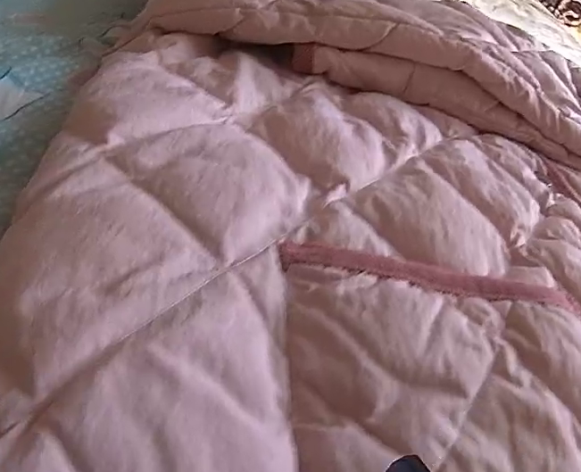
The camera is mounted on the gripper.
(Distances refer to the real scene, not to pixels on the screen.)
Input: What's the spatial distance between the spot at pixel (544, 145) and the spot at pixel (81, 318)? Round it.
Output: 35 centimetres
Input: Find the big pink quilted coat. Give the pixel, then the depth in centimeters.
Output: (244, 317), 16 centimetres
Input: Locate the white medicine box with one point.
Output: white medicine box not found
